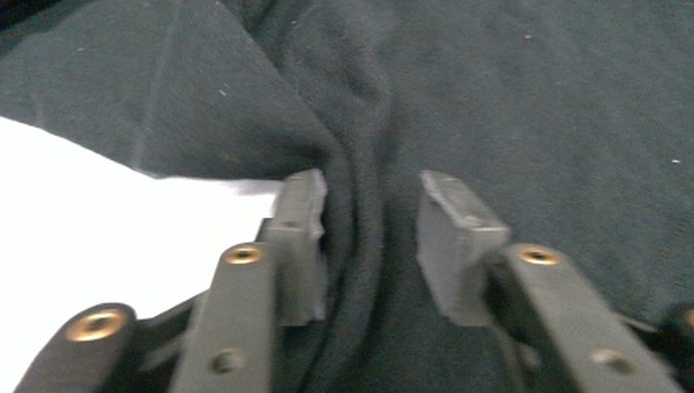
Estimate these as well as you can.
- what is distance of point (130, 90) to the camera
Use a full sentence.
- Point (130, 90) is at a depth of 12 cm.
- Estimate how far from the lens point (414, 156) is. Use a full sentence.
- Looking through the camera, point (414, 156) is about 12 cm away.
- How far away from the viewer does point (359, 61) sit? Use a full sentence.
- The depth of point (359, 61) is 14 cm.
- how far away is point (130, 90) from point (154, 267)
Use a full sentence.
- From point (154, 267) to point (130, 90) it is 6 cm.
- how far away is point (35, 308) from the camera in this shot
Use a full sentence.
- The distance from the camera to point (35, 308) is 10 cm.
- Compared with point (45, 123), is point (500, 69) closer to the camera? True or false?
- false
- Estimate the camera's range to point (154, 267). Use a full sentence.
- From the viewpoint of this photo, point (154, 267) is 10 cm away.
